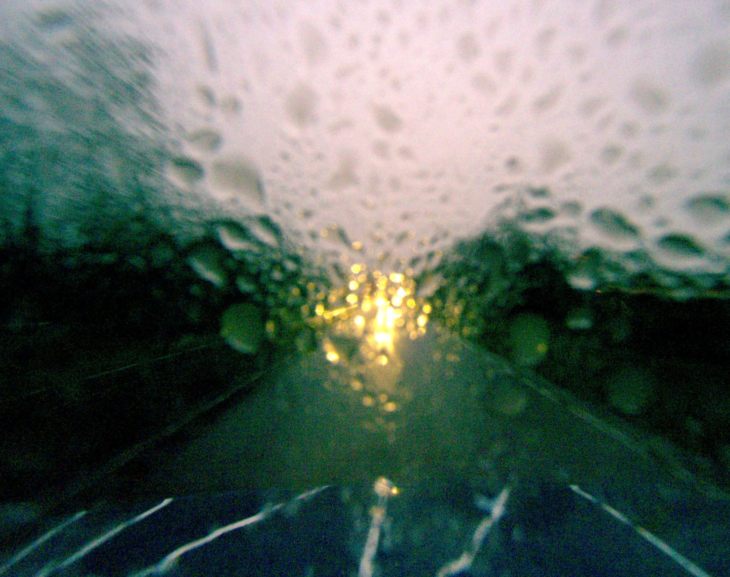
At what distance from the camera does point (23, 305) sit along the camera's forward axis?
119 feet

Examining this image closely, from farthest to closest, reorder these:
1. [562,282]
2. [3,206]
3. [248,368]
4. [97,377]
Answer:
[3,206] → [562,282] → [248,368] → [97,377]

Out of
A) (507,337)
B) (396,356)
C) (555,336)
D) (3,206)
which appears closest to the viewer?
(396,356)

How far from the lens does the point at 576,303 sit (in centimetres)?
1763

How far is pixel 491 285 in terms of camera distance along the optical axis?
26456 mm

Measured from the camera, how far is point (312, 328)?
1818 cm

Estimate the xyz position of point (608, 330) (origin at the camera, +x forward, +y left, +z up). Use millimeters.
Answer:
(12760, -8921, -1523)

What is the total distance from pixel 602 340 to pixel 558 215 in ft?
22.7

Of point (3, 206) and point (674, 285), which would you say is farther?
point (3, 206)

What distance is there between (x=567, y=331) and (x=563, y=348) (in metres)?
4.76

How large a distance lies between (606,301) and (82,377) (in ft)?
58.2

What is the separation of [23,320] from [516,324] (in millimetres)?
41369

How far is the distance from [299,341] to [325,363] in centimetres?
430

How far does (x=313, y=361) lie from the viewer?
9.84 metres

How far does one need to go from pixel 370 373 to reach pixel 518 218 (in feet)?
51.4

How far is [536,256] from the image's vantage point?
58.7 feet

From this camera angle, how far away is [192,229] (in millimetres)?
25741

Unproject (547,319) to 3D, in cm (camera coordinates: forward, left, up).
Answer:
(1576, -819, -137)

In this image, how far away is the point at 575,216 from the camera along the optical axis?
14.7m

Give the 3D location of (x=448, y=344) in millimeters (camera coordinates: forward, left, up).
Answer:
(11780, -2796, -1862)

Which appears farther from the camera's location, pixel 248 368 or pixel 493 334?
pixel 493 334

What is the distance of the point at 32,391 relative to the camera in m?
5.71

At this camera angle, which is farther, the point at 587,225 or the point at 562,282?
the point at 562,282
